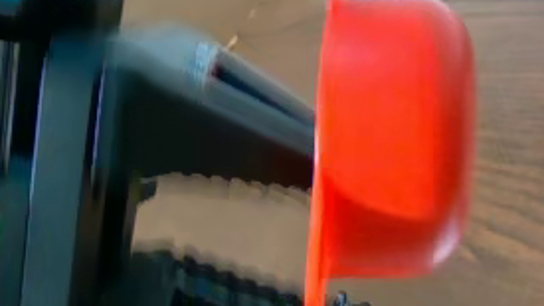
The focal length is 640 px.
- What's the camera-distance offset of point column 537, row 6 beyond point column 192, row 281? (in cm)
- 30.1 centimeters.
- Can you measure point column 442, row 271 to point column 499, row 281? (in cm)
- About 4.6 centimeters.
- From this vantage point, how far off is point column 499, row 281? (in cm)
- Its depth is about 37.8 centimeters.
